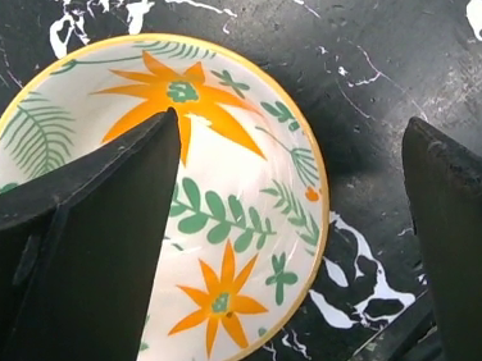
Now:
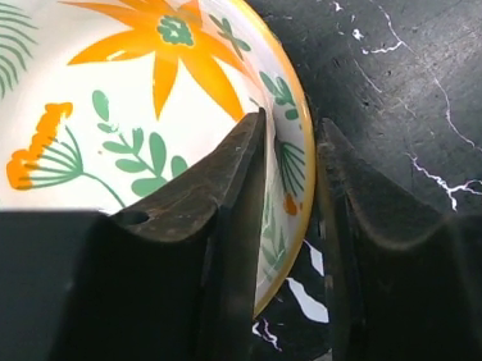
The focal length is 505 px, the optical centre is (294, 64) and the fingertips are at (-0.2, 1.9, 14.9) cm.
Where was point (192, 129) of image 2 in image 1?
[215, 165]
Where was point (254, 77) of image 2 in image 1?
[256, 108]
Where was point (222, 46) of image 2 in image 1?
[224, 93]
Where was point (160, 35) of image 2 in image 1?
[170, 98]
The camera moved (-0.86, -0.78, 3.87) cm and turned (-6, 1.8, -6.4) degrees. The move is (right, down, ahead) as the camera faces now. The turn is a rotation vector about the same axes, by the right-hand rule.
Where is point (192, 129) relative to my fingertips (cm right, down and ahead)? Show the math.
Same point in image 1: (215, 165)
Lens distortion: small
Without the rotation = (215, 165) rotated by (6, -1.8, 6.4) degrees = (192, 101)
Disparity in y = 101 - 129 = -28 px
Pixels from centre = 101 - 64 = 37 px
Depth = (focal length * move down - pixels from centre * move ahead) / disparity = (505 * (-0.78) - 37 * 3.87) / (-28) = (-393.9 - 143.19) / (-28) = -537.09 / (-28) = 19.2 cm
Right of the camera = (x - centre x) * depth / focal length = (192 - 294) * 19.2 / 505 = -3.9 cm
Down from the camera = (y - centre y) * depth / focal length = (129 - 64) * 19.2 / 505 = 2.5 cm
Offset = (right, down, depth) - fingertips = (-3.9, 2.5, 19.2) - (-0.2, 1.9, 14.9) = (-3.7, 0.6, 4.3) cm
Between the fingers? no
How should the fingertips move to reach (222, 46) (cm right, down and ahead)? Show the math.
Same point in image 1: (224, 93)
Lens distortion: small
Without the rotation = (224, 93) rotated by (6, -1.8, 6.4) degrees = (208, 31)
Disparity in y = 31 - 46 = -15 px
Pixels from centre = 31 - 64 = -33 px
Depth = (focal length * move down - pixels from centre * move ahead) / disparity = (505 * (-0.78) - (-33) * 3.87) / (-15) = (-393.9 - (-127.71)) / (-15) = -266.19 / (-15) = 17.7 cm
Right of the camera = (x - centre x) * depth / focal length = (222 - 294) * 17.7 / 505 = -2.5 cm
Down from the camera = (y - centre y) * depth / focal length = (46 - 64) * 17.7 / 505 = -0.6 cm
Offset = (right, down, depth) - fingertips = (-2.5, -0.6, 17.7) - (-0.2, 1.9, 14.9) = (-2.3, -2.5, 2.8) cm
Between the fingers? no
